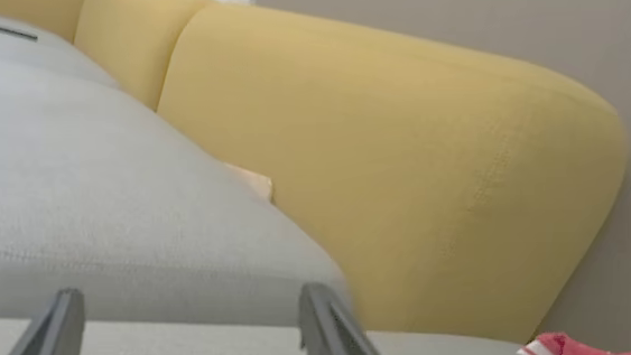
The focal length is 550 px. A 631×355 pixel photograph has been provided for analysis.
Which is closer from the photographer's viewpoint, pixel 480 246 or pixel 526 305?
pixel 480 246

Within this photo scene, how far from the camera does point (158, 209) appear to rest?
0.676 m

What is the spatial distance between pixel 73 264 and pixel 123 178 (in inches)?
8.56

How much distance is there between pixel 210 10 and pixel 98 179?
97.8 cm

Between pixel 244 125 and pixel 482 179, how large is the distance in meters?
0.586

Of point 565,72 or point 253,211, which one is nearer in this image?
point 253,211

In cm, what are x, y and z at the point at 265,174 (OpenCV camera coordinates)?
(-10.1, -0.7, 111.5)

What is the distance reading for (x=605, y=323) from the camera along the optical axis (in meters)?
0.907

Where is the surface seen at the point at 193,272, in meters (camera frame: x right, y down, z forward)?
(-0.140, 0.109, 0.620)

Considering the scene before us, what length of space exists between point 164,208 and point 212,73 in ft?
2.519

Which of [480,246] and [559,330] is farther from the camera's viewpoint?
[559,330]

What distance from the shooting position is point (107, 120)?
1.028 m

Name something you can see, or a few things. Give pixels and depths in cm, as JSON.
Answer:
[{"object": "yellow backrest", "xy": [400, 155], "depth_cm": 86.1}]

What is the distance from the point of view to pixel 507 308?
87.8cm

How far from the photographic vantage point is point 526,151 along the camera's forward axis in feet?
2.539

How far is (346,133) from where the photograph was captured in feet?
3.146

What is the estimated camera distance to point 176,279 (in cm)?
60.3

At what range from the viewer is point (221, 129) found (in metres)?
1.297
